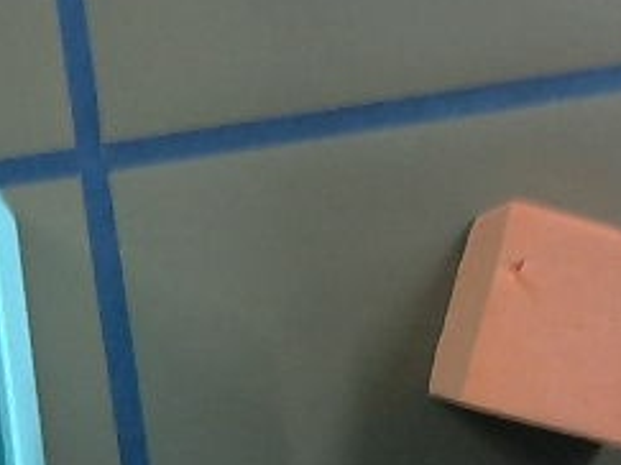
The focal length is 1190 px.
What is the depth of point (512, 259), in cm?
34.7
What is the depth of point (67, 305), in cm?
40.5
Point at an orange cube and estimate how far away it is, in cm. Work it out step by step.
Position in the image: (576, 318)
Endpoints: (547, 428), (601, 223)
Span in pixels = √((601 − 547)² + (428 − 223)²) = 212 px
Actual span ≈ 6.2 cm
Depth = focal length × actual span / span in pixels = 1190 × 6.2 / 212 = 34.8 cm
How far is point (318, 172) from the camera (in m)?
0.407
